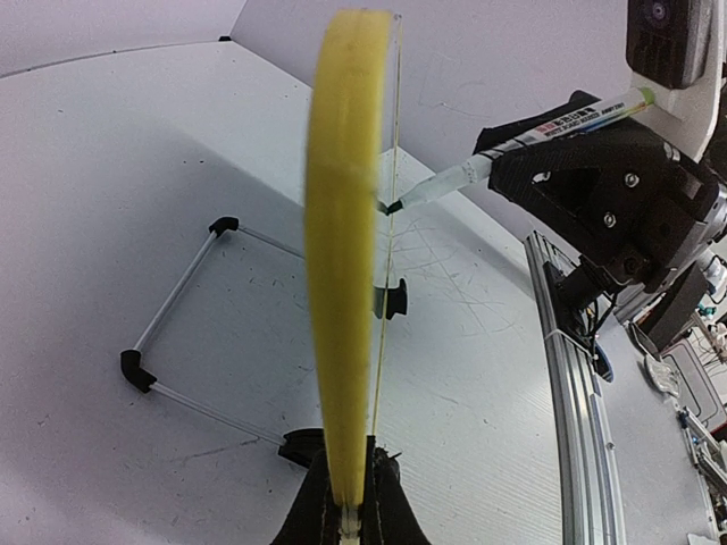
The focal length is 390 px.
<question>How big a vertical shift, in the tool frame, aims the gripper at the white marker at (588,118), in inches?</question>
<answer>Go 3.4 in up.</answer>
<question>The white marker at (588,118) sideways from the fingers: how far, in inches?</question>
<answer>Close to 3.8 in to the right.</answer>
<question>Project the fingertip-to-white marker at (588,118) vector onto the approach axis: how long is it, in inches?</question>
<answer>Approx. 3.2 in.</answer>
